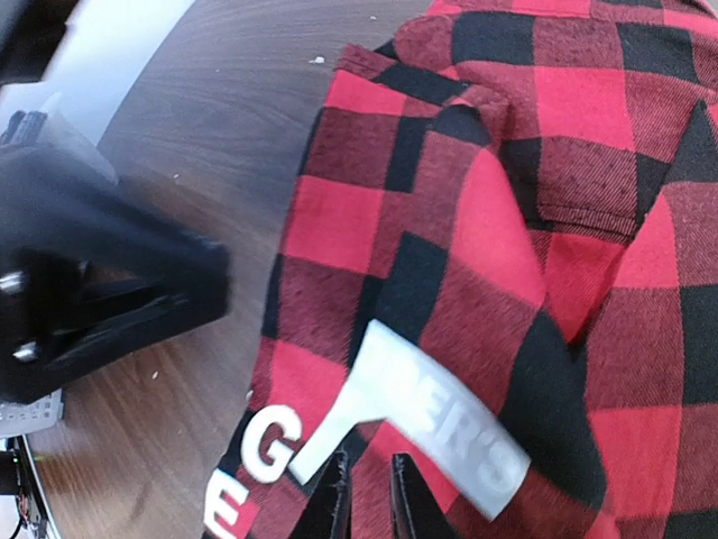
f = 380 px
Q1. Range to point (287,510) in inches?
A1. 5.4 inches

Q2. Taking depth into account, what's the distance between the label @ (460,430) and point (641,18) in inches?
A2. 7.5 inches

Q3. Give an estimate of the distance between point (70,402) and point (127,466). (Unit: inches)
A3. 5.1 inches

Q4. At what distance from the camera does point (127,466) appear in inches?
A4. 8.4 inches

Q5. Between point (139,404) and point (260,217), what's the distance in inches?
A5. 6.2 inches

